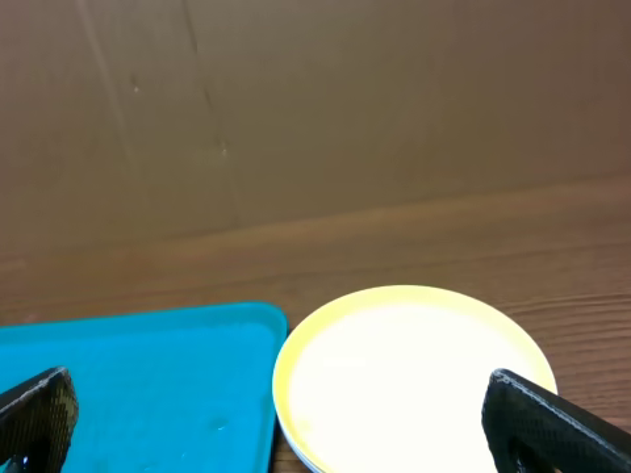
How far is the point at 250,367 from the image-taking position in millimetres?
367

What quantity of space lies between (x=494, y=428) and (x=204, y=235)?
590 millimetres

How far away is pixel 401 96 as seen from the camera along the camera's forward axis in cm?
56.2

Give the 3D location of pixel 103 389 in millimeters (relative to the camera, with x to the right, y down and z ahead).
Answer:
(-190, 137, 365)

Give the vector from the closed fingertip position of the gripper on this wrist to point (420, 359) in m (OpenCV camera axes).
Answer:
(0.088, 0.059, 0.239)

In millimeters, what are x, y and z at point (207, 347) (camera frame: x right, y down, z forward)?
(-104, 106, 401)

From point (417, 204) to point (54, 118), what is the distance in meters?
0.543

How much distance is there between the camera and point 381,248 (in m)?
0.517

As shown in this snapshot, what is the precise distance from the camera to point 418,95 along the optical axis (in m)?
0.560

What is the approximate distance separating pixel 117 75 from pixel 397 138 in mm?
394

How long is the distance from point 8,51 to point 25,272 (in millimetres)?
328

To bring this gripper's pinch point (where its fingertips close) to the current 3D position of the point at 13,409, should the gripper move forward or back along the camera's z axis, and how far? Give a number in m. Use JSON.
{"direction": "back", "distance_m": 0.025}

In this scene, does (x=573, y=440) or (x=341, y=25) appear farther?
(x=341, y=25)

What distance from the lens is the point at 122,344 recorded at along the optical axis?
1.387 ft

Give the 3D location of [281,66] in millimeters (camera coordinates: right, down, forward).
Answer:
(-45, -222, 552)

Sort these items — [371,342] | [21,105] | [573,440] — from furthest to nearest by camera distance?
[21,105]
[371,342]
[573,440]

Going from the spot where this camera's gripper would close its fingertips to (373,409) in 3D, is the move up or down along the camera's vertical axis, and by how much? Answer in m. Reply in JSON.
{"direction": "down", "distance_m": 0.086}

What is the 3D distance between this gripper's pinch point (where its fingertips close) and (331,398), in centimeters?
23.6

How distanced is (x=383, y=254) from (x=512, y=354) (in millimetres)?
210

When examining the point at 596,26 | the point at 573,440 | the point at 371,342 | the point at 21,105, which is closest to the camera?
the point at 573,440

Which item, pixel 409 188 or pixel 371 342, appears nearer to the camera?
pixel 371 342

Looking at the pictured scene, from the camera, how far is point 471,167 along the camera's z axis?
597 millimetres

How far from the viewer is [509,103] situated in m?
0.559

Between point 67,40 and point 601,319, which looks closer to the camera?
point 601,319

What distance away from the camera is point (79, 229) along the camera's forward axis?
2.195 feet

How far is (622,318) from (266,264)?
0.351m

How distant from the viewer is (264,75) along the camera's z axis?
0.558 m
